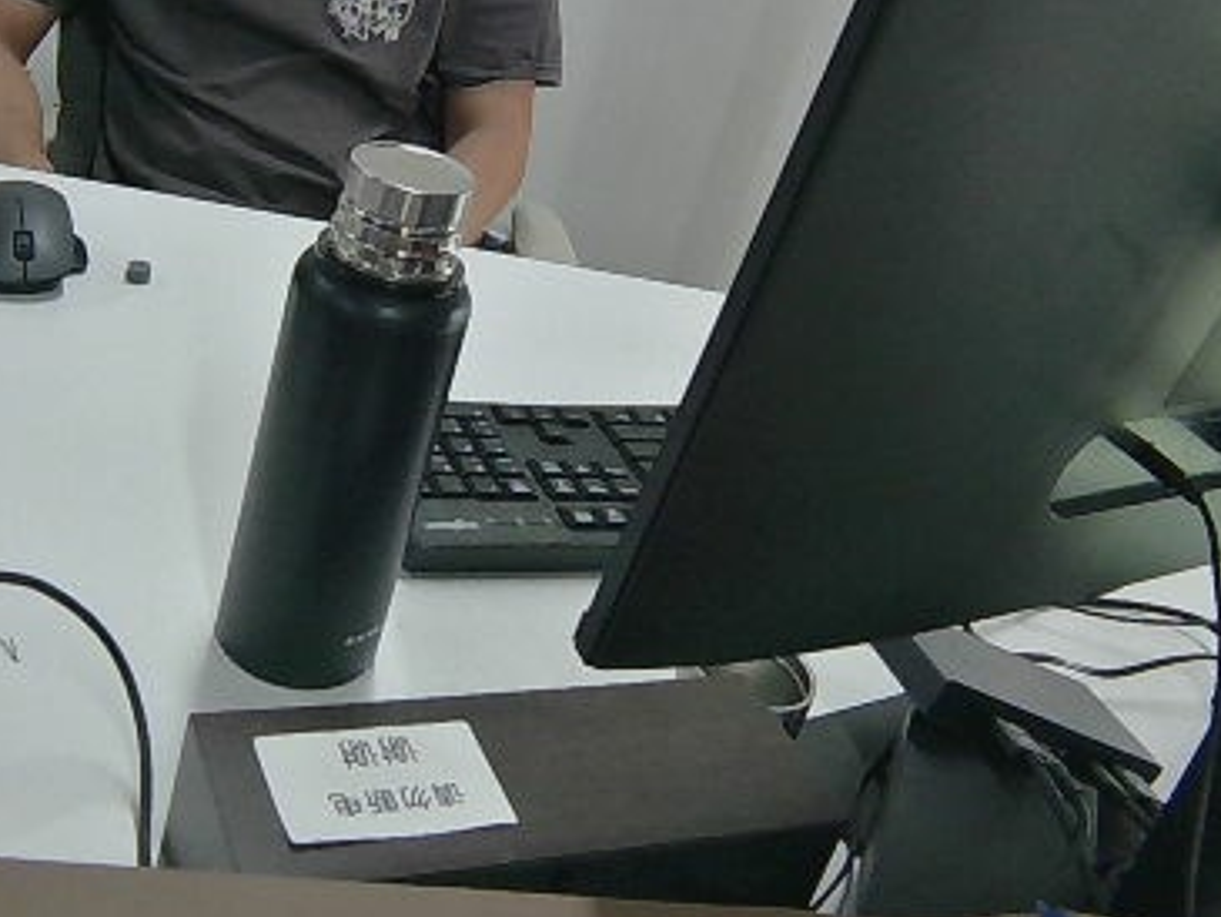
In a Ken Burns effect going from the black bottle @ (379, 306) to the monitor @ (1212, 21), does the view drift right or left?
[A] left [B] right
[B] right
Using the usual image convention with the origin at the top-left corner, which has a smaller row index: the monitor or the black bottle @ (379, 306)?
[A] the black bottle [B] the monitor
[B] the monitor
If the image were rotated by 180 degrees, would the black bottle @ (379, 306) lie to the left or right of the monitor?
[A] left [B] right
[B] right
